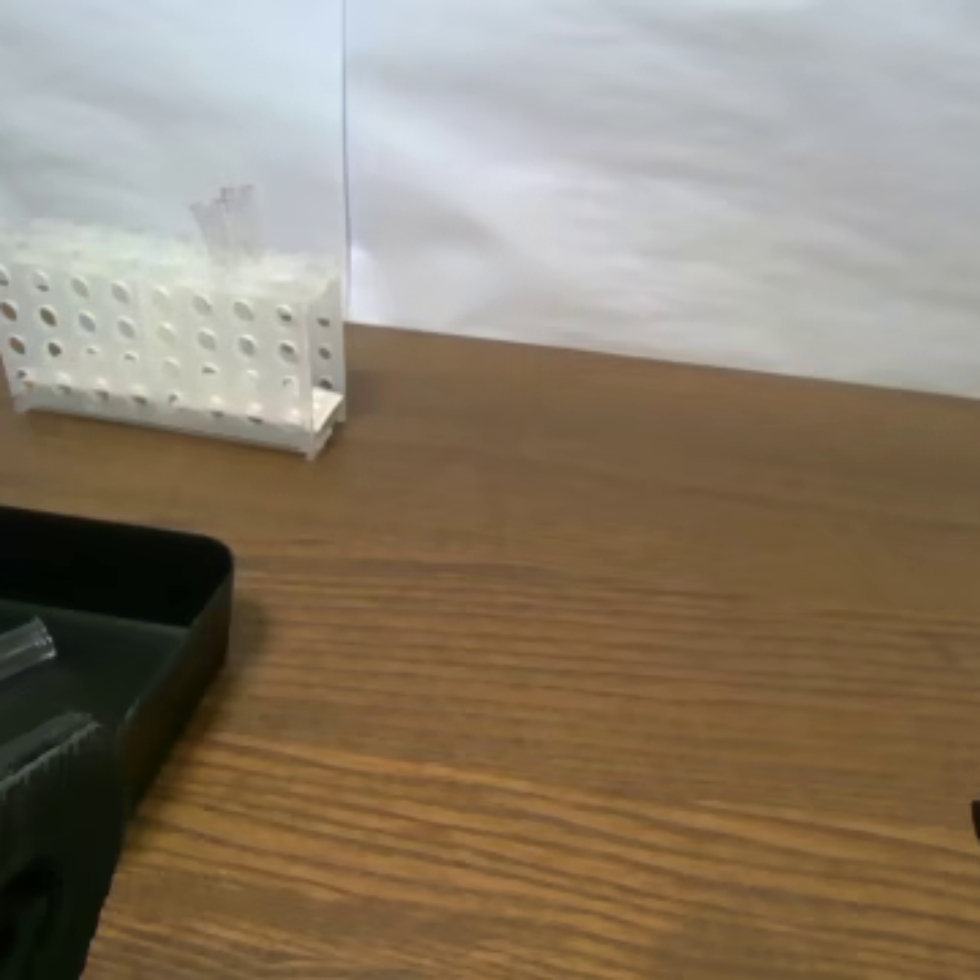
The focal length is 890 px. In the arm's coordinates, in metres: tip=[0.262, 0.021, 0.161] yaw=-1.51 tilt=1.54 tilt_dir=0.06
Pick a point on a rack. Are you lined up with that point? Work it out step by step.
Rack: at (170, 338)
Where the gripper would land, going straight down: below the image
Error right in the image ≈ -0.201 m
Error up in the image ≈ 0.376 m
Image right, in the arm's axes = (cos(yaw), sin(yaw)) = (cos(-1.51), sin(-1.51)) = (0.061, -0.998)
Image up, in the arm's axes = (-sin(yaw), cos(yaw)) = (0.998, 0.061)
Move = error right · image right + error up · image up = -0.201 · (0.061, -0.998) + 0.376 · (0.998, 0.061) = (0.363, 0.224) m
Goal = tip + move = (0.262, 0.021) + (0.363, 0.224) = (0.625, 0.245) m
Distance to move = √(0.363² + 0.224²) = 0.427 m
Lined up (within 0.02 m)? 0.427 ≥ 0.02, so no
